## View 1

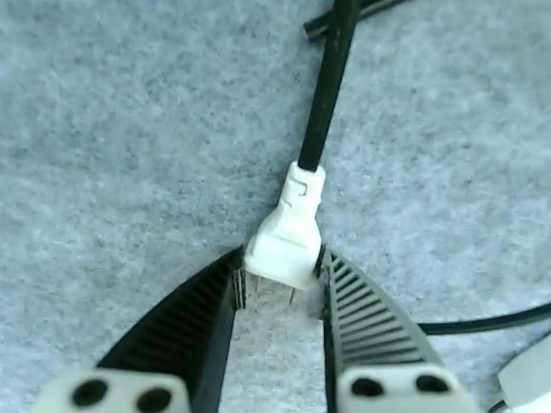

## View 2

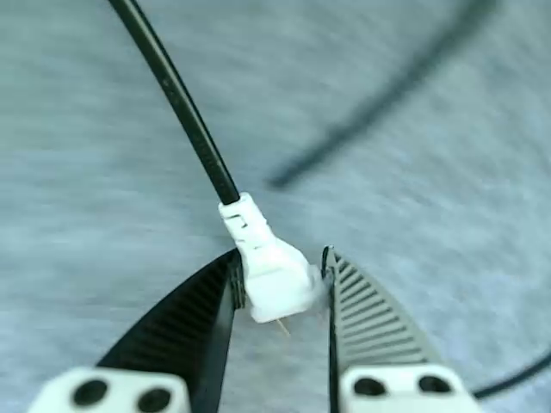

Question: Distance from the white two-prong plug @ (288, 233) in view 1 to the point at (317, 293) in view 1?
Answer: Approximately 34 mm

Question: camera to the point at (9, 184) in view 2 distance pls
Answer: Approximately 125 mm

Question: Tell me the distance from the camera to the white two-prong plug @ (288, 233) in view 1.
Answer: Approximately 109 mm

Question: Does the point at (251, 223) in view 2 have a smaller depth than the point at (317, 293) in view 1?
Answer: Yes

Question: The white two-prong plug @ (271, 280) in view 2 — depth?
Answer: Approximately 115 mm

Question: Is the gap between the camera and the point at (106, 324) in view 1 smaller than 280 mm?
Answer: Yes

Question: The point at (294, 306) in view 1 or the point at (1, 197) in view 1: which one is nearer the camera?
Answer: The point at (1, 197) in view 1

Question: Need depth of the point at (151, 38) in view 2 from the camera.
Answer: Approximately 93 mm

